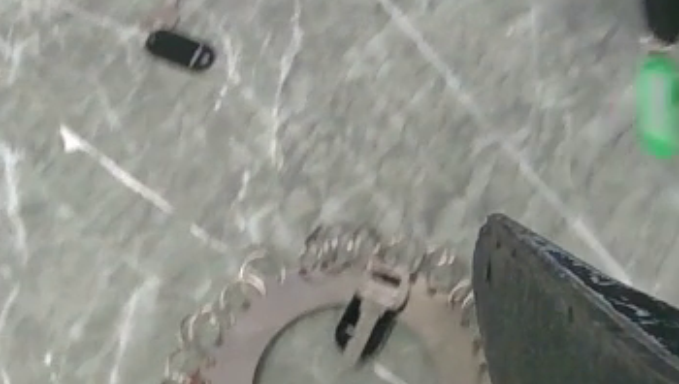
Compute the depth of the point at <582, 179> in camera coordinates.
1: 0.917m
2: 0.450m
2: 0.450m
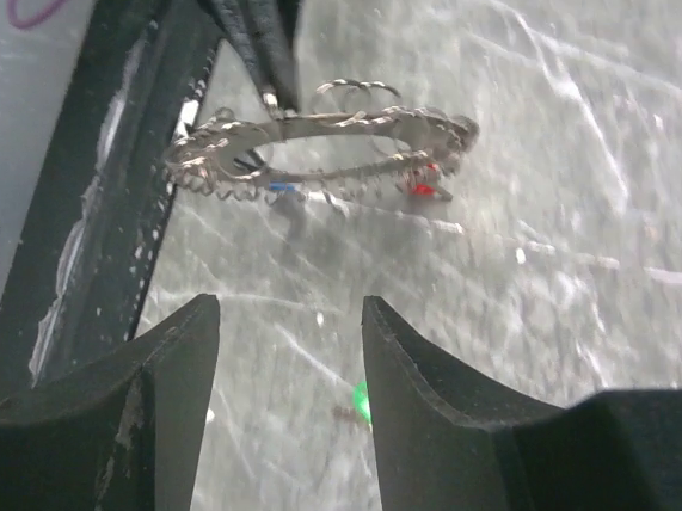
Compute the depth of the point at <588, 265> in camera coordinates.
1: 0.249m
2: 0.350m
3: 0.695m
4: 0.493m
2: 0.350m
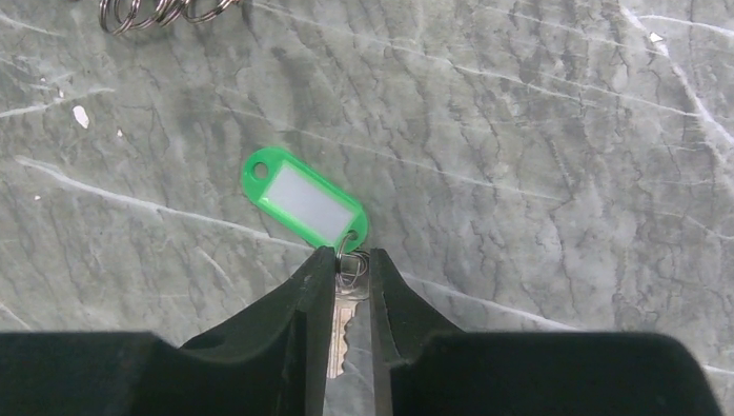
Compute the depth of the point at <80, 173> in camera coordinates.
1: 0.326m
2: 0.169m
2: 0.169m
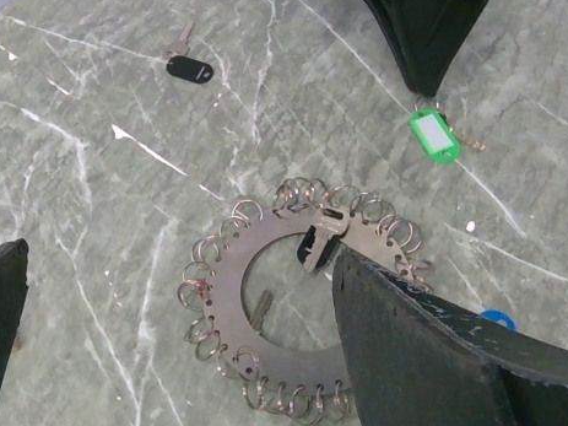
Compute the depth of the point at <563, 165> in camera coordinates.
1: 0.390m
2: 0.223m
1: 0.390m
